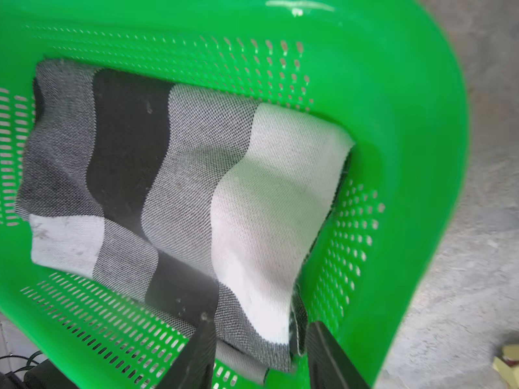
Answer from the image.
How much reach is still needed along the approach axis to get level with the basket at (355,62)? Measure in m. No need to be exact. Answer in a sentence. In the gripper's forward direction, the gap from the tips to the basket at (355,62) measures 0.04 m.
How far should the fingers shift up or down, in the wrist frame, to be in line with the basket at (355,62)? Measure in m. No need to be exact. Answer in a sentence. The tool-frame vertical offset from the gripper line to the basket at (355,62) comes out to 0.09 m up.
Relative to my fingertips, how far to the side is the basket at (355,62)? Measure in m. No need to be exact. Answer in a sentence. Laterally, the basket at (355,62) lies away from the gripper tips by 0.04 m right.
